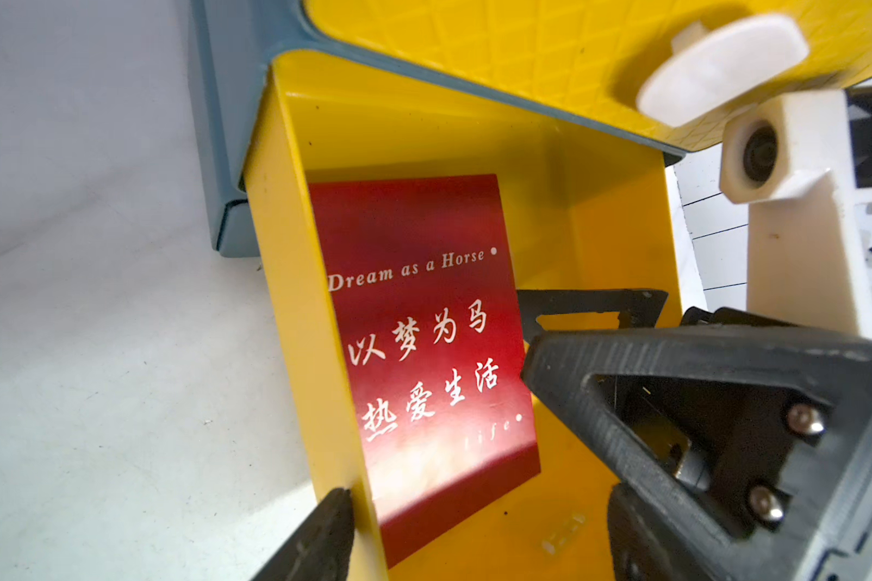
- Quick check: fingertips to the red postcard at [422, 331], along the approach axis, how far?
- Roughly 6 cm ahead of the tips.
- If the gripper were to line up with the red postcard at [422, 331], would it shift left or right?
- Left!
